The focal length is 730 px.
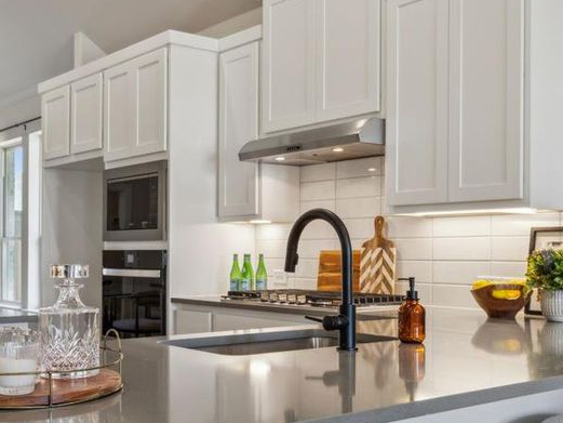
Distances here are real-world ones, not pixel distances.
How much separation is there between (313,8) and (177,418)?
2.80 meters

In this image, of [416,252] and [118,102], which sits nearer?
[416,252]

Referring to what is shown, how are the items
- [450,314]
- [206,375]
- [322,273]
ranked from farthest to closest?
1. [322,273]
2. [450,314]
3. [206,375]

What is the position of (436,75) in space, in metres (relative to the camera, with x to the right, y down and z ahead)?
(0.62, -0.55, 3.07)

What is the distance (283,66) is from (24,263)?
13.2 feet

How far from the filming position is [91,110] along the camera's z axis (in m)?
4.82

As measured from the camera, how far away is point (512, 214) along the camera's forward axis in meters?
3.18

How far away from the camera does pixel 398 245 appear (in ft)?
12.0

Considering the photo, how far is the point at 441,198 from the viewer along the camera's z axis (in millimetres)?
3033

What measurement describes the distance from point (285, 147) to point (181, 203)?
2.70 feet

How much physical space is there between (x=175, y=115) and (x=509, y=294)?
6.82 ft

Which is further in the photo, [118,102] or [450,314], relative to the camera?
[118,102]

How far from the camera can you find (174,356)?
169cm

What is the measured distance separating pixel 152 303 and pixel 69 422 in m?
3.13

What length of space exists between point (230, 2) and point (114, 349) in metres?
3.17

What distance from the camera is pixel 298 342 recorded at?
7.82ft

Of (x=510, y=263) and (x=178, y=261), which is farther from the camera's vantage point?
(x=178, y=261)

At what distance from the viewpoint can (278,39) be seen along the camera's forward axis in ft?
12.3

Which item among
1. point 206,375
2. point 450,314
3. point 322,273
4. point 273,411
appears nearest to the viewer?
point 273,411

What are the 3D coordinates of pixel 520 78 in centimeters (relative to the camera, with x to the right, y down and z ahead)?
(87, -49, 280)

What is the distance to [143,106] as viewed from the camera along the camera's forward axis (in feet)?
14.0

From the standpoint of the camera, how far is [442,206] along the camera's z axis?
3066mm

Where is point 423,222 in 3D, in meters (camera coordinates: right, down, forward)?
(0.67, 0.05, 3.53)
